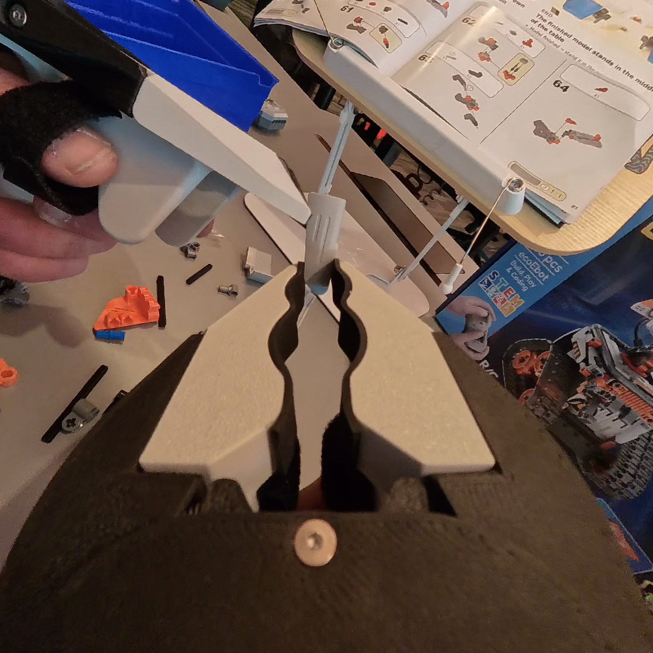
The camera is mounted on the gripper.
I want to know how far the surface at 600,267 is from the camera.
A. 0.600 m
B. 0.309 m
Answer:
B
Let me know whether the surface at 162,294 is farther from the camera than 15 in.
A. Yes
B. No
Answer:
B
